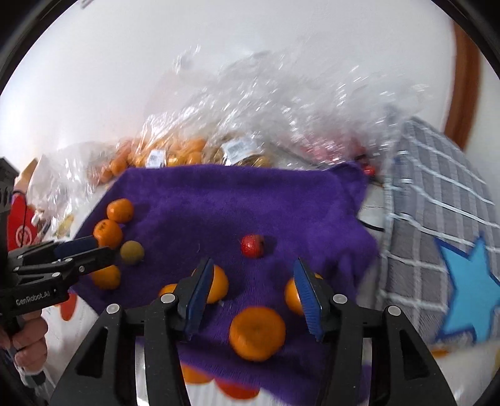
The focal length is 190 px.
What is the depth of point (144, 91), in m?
0.30
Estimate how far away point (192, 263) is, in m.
0.18
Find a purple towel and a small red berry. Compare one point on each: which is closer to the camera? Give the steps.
Purple towel: at (193, 213), depth ~ 23.0 cm
Small red berry: at (252, 243), depth ~ 17.3 cm
Comparison: 17.3 < 23.0
Closer to the camera: small red berry
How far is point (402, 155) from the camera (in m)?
0.17
